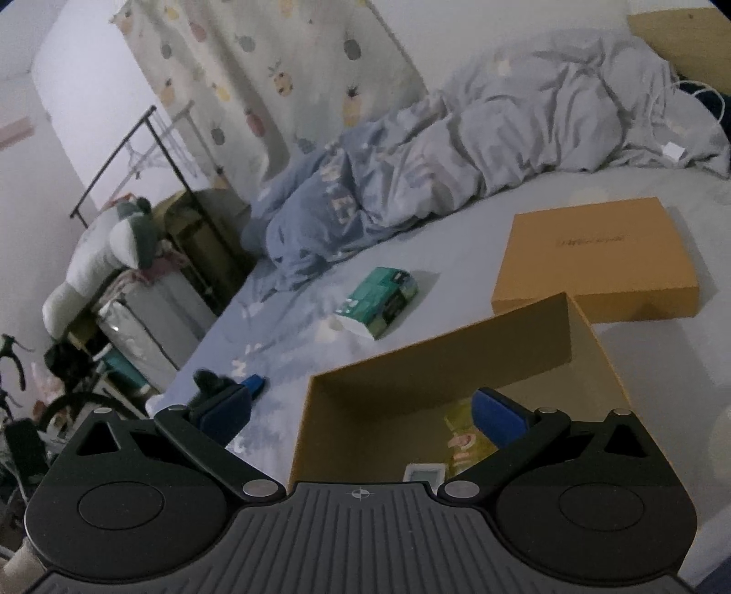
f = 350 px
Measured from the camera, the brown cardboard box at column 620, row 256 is 34.2 centimetres away.
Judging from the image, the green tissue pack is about 13.3 centimetres long.
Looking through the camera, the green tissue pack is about 55.4 centimetres away.
